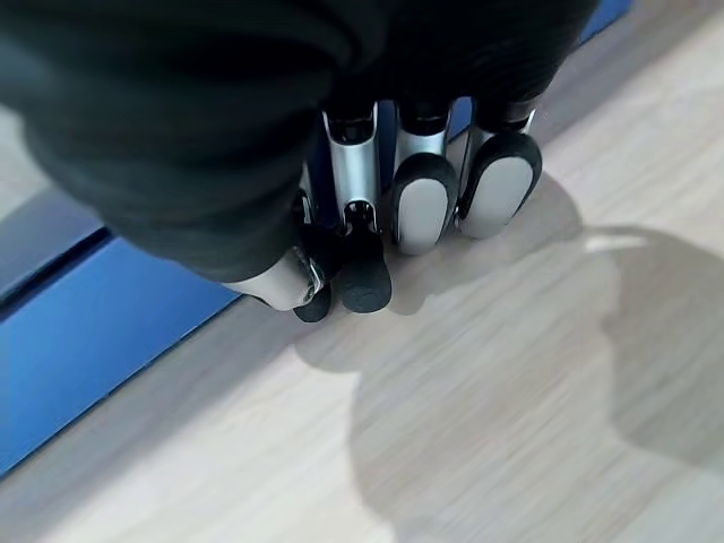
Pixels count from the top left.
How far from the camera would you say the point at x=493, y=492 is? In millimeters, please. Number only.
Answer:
109
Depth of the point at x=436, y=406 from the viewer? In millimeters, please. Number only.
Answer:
124
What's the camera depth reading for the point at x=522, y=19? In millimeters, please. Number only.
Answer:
67
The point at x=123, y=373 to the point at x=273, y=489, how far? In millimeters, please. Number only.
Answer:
85
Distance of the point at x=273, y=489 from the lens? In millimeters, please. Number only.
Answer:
127
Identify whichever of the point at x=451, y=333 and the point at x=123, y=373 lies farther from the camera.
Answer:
point at x=123, y=373
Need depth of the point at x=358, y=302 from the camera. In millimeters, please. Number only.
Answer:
117
